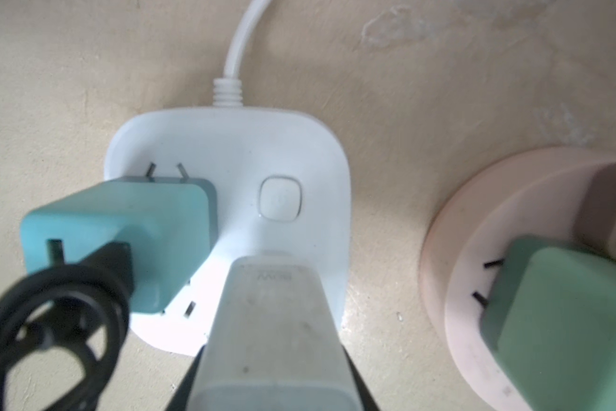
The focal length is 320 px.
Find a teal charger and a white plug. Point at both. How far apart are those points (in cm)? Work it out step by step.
Teal charger: at (117, 231), depth ≈ 7.8 cm
White plug: at (265, 327), depth ≈ 7.1 cm
Difference across the image ≈ 4.1 cm
Depth difference = 7.8 - 7.1 = 0.7 cm
Straight-line distance = √(difference across the image² + depth difference²) = √(4.1² + 0.7²) = 4.2 cm
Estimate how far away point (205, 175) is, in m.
0.118
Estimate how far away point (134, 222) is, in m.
0.079
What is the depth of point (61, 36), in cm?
14.7
